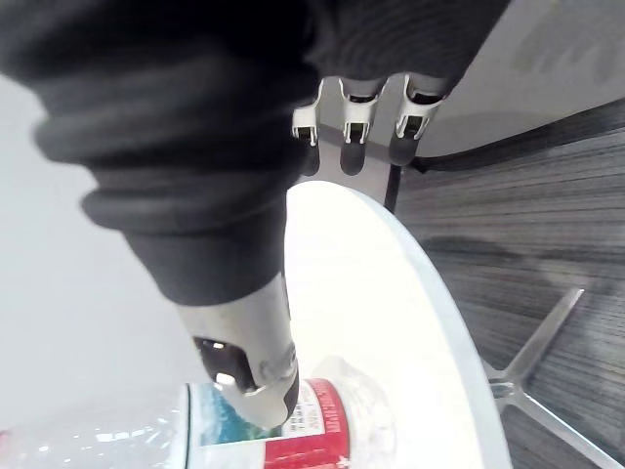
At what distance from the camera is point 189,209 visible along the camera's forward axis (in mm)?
48

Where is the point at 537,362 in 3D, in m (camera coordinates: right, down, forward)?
(0.437, 0.221, 0.546)

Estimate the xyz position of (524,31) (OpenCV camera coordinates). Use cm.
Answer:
(22.6, -21.7, 29.6)

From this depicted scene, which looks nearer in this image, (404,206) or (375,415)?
(375,415)

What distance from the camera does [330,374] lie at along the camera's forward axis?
8.33 inches

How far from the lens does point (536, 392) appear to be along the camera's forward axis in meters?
0.556

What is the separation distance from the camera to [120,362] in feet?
2.153

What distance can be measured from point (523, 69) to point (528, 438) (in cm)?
62.9

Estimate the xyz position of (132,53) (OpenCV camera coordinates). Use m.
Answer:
(-0.022, -0.024, 0.037)

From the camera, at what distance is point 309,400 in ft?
0.640

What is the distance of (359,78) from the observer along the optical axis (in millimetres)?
62

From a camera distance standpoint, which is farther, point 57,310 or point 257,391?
point 57,310

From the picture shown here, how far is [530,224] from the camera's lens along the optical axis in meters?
0.625

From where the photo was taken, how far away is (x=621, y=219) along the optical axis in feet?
1.626

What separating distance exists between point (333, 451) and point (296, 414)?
0.098ft

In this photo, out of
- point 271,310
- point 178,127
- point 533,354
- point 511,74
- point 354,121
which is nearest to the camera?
point 178,127

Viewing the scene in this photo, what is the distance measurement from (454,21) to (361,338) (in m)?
0.169

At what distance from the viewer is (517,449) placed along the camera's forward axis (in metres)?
0.562

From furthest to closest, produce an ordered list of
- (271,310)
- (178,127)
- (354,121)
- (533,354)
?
(533,354)
(354,121)
(271,310)
(178,127)

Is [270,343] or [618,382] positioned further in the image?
[618,382]

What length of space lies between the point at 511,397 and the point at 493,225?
1.206 feet

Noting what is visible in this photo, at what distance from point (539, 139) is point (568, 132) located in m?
0.054

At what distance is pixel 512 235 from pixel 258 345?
0.754 meters
